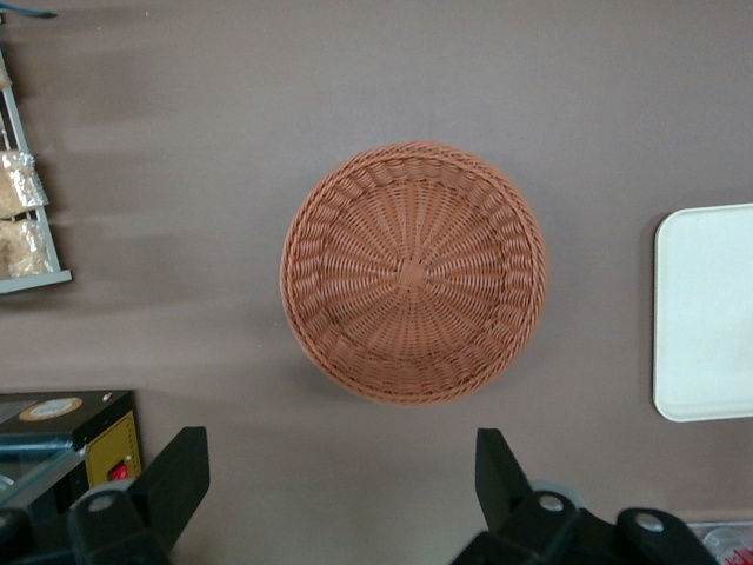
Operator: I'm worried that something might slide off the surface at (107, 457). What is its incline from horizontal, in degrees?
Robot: about 89 deg
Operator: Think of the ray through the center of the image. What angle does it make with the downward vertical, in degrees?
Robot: about 9 deg
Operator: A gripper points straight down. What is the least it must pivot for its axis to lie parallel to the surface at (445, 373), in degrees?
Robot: about 40 deg
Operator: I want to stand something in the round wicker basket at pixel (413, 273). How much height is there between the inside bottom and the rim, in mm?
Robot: about 48 millimeters
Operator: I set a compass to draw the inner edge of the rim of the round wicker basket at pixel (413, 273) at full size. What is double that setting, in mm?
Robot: about 273 millimeters
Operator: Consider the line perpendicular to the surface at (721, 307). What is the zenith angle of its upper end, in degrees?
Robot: about 0 deg
